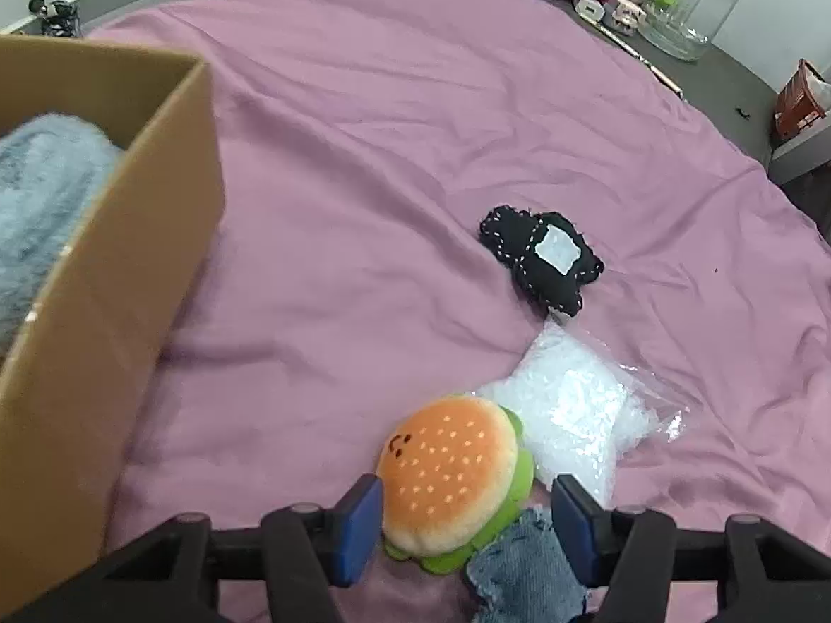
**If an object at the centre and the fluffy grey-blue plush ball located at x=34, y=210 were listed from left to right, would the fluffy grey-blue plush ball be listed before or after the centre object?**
before

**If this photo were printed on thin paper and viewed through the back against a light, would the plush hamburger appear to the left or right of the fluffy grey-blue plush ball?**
left

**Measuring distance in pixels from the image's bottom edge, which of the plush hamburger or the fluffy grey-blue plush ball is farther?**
the fluffy grey-blue plush ball

